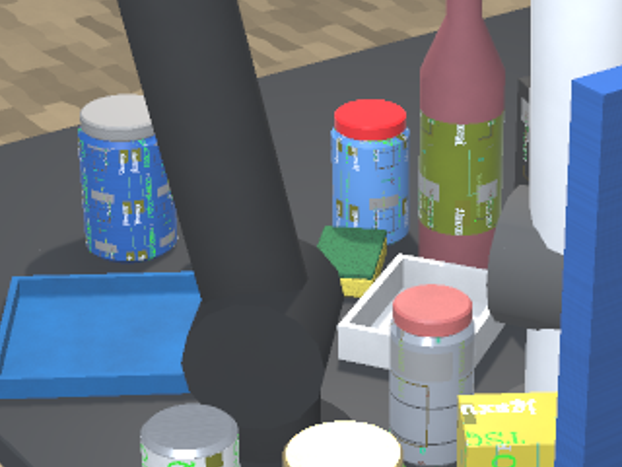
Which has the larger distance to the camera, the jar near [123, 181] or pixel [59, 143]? From the camera's viewpoint, the farther of the jar near [123, 181] and pixel [59, 143] is pixel [59, 143].
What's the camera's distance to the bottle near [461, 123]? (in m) The bottle near [461, 123] appears at a camera distance of 1.71 meters.
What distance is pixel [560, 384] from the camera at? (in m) Pixel [560, 384] lies at roughly 0.88 meters from the camera.
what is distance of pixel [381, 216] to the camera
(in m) From where the picture was taken, pixel [381, 216] is about 1.81 meters away.
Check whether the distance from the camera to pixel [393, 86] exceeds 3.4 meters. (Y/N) N
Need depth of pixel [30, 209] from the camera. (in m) The distance between the lens and pixel [30, 209] is 1.92 meters.
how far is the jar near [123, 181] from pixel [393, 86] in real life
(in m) Straight-line distance, pixel [393, 86] to the jar near [123, 181]: 0.50 meters.
